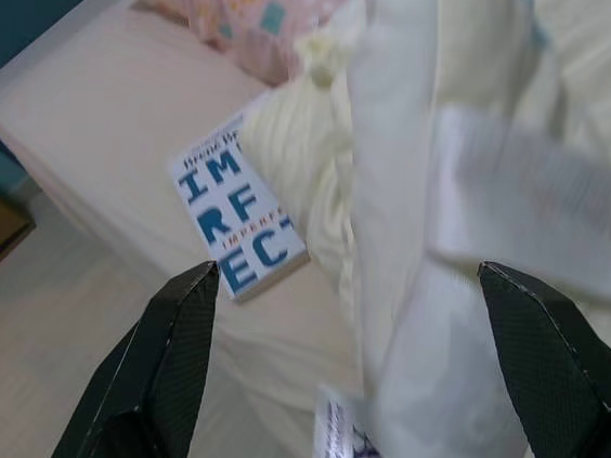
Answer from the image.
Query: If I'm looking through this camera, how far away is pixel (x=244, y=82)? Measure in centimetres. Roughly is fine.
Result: The distance between the lens and pixel (x=244, y=82) is 53 cm.
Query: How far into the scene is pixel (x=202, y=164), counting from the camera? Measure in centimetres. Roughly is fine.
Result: In this image, the depth of pixel (x=202, y=164) is roughly 46 cm.
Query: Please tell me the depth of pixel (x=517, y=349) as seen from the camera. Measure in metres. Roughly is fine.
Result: Along the camera's viewing axis, pixel (x=517, y=349) is 0.09 m out.
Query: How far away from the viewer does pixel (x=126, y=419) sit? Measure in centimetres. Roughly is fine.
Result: The distance between the lens and pixel (x=126, y=419) is 7 cm.
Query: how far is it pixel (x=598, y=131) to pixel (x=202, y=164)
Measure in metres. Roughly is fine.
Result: The vector from pixel (x=598, y=131) to pixel (x=202, y=164) has a length of 0.35 m.
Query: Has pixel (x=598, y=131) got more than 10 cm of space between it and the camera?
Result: yes
